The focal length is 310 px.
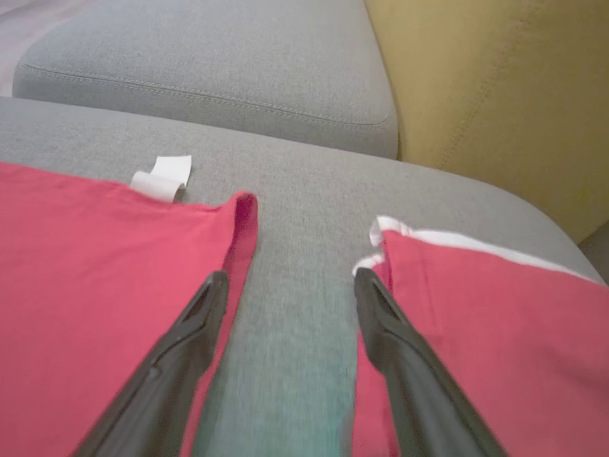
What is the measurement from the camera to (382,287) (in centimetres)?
9.6

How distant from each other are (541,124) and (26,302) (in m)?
0.462

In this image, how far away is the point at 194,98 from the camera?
0.395 metres

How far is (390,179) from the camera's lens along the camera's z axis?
0.907 ft

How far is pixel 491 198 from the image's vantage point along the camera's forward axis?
303mm

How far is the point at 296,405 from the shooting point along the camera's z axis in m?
0.123

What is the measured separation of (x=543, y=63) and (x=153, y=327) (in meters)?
0.408

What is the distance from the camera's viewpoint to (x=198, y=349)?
3.02 inches

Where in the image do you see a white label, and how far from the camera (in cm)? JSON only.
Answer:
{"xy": [163, 178], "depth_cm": 19.8}

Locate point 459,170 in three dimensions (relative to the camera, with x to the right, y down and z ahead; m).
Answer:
(0.195, -0.073, 0.411)

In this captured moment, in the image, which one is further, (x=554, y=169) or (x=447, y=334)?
(x=554, y=169)

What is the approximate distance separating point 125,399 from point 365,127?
1.384 feet

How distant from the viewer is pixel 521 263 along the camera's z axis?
16.9 centimetres

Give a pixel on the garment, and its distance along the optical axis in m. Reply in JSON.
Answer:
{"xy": [39, 266], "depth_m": 0.139}

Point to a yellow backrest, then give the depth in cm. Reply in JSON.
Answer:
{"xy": [526, 95], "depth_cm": 34.0}

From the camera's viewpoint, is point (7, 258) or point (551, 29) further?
point (551, 29)

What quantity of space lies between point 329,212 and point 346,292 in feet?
0.215

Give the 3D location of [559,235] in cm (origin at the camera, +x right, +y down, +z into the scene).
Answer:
(23.4, 0.6, 29.4)

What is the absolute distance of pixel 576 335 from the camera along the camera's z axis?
4.99 inches

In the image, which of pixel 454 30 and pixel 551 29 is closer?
pixel 551 29
